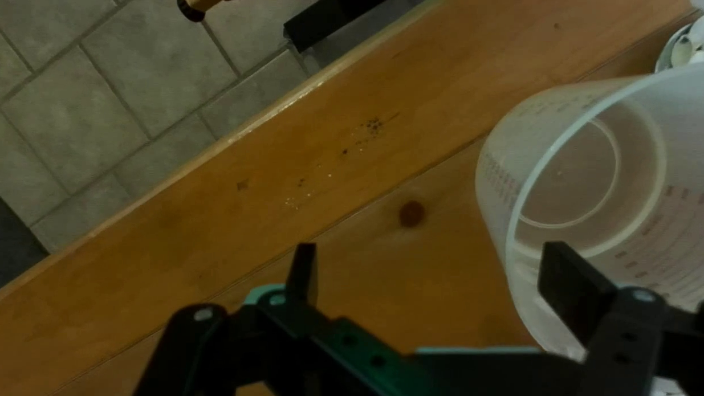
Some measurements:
does the camera sit more than 500 mm from pixel (163, 121)
Yes or no?
Yes.
Tell me how far it is between pixel (0, 190) and pixel (454, 377). Report lengths in millimetres.
approx 1539 mm
How much more distant than pixel (618, 215) is pixel (23, 240) in millimetres?
976 mm more distance.
